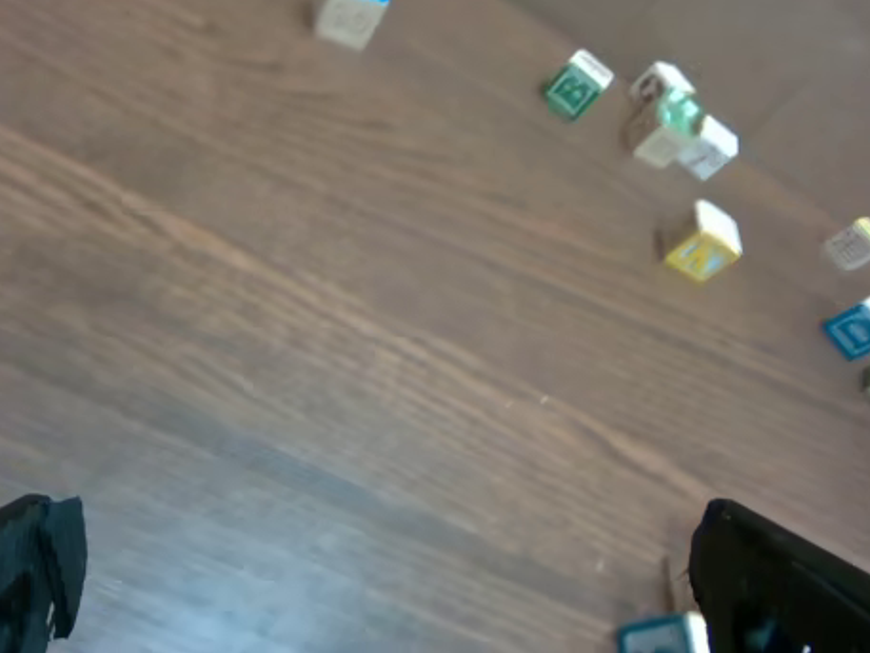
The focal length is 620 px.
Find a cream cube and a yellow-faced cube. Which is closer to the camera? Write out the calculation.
Cream cube: pixel (711, 153), depth ≈ 44.9 cm
Yellow-faced cube: pixel (701, 240), depth ≈ 35.4 cm
Depths: 35.4 < 44.9
Answer: yellow-faced cube
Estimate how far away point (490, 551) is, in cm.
20.2
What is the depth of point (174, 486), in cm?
16.8
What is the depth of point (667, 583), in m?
0.229
